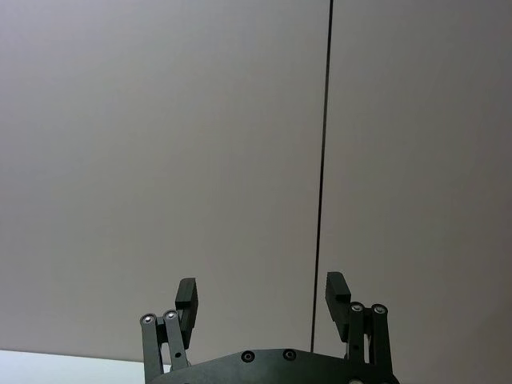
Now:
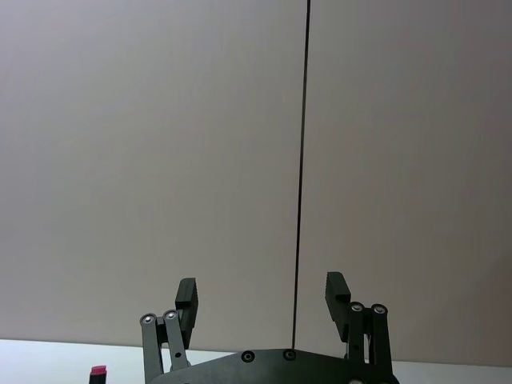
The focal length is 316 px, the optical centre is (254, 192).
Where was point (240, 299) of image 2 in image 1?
[256, 306]
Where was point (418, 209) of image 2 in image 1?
[444, 215]
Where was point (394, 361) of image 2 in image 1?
[417, 375]
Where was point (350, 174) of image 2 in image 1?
[372, 178]
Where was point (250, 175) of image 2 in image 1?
[269, 179]
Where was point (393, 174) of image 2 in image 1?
[417, 178]
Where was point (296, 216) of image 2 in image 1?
[315, 221]
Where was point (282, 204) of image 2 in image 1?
[301, 209]
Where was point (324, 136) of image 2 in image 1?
[345, 139]
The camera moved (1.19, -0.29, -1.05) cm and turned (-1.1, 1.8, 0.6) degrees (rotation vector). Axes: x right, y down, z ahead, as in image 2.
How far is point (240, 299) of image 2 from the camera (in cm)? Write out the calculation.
Match in image 1: (256, 306)
Lens distortion: small
Corrected for the turn = (256, 306) rotated by (1.1, -1.8, -0.6) degrees = (247, 299)
Parallax in x = 247 − 240 = 7 px, too small to triangulate
Estimated depth ≈ 49.9 cm
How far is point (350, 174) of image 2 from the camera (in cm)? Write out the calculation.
Match in image 1: (372, 178)
Lens distortion: small
Corrected for the turn = (372, 178) rotated by (1.1, -1.8, -0.6) degrees = (361, 171)
Parallax in x = 361 − 350 = 11 px
Pixels from centre = 361 − 254 = 107 px
Depth = (focal length × move right − pixels from centre × move ahead) ÷ parallax = (316 × 1.19 − 107 × (-1.05)) ÷ 11 = (376.04 − (-112.35)) ÷ 11 = 488.39 ÷ 11 = 44.4 cm
